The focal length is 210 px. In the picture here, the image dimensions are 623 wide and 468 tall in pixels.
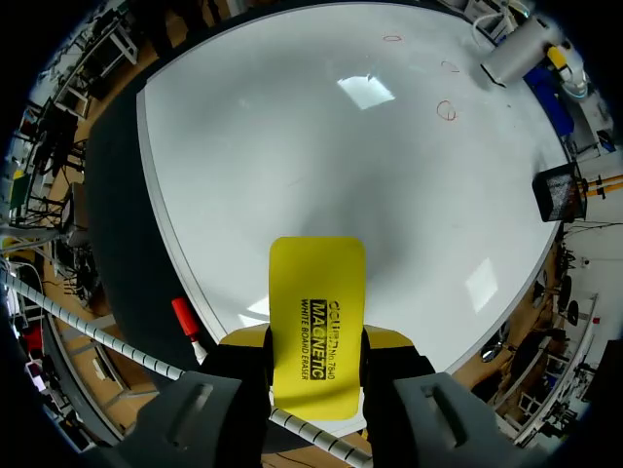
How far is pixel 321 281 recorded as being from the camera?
0.09 m

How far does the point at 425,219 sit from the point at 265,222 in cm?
14.5

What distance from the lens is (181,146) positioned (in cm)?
16.9

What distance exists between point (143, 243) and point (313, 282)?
0.20 metres

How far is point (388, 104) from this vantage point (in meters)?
0.18

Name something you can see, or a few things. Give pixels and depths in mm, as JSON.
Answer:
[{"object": "eraser", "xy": [316, 327], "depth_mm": 89}]

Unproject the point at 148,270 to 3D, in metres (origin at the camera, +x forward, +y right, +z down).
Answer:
(0.166, -0.183, 0.035)

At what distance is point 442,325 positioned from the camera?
0.17 meters

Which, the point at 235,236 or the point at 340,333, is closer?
the point at 340,333

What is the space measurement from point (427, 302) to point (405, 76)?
10.38 inches

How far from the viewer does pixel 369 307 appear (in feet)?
0.55

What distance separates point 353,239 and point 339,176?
3.52 inches

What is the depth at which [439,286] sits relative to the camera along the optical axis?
0.17 meters

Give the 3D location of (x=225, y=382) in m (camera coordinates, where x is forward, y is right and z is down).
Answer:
(0.050, -0.030, 0.046)

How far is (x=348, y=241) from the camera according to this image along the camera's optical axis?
0.326 feet

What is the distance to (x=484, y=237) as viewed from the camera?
17.3cm

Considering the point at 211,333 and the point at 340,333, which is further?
the point at 211,333
